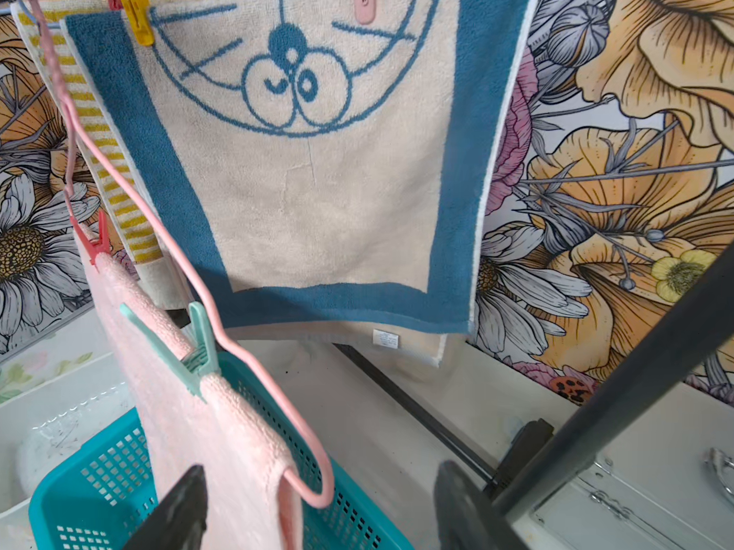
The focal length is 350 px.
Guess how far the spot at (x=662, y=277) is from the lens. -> 457 millimeters
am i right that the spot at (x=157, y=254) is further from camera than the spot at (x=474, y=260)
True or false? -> true
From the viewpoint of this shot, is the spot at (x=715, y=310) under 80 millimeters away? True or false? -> false
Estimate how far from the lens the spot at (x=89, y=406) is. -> 508 millimeters
